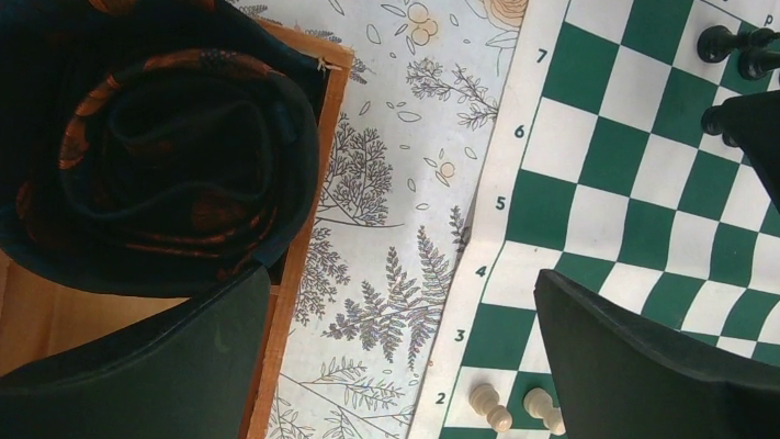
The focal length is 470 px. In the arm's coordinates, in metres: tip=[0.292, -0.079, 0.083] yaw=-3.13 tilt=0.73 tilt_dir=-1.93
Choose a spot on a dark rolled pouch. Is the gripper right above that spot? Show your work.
Dark rolled pouch: pixel (128, 135)
Going straight down, the gripper lands at: (354, 226)
Gap right in the picture ≈ -0.077 m
Gap up in the picture ≈ 0.044 m
Picture right, in the arm's axes = (cos(yaw), sin(yaw)) = (cos(-3.13), sin(-3.13)) = (-1.000, -0.012)
Picture up, in the arm's axes = (-sin(yaw), cos(yaw)) = (0.012, -1.000)
Move = gap right × picture right + gap up × picture up = -0.077 × (-1.000, -0.012) + 0.044 × (0.012, -1.000) = (0.078, -0.043) m
Goal = tip + move = (0.292, -0.079) + (0.078, -0.043) = (0.370, -0.122) m
Length of the move = √(0.078² + (-0.043)²) = 0.089 m
Lined up (within 0.02 m)? 0.089 ≥ 0.02, so no
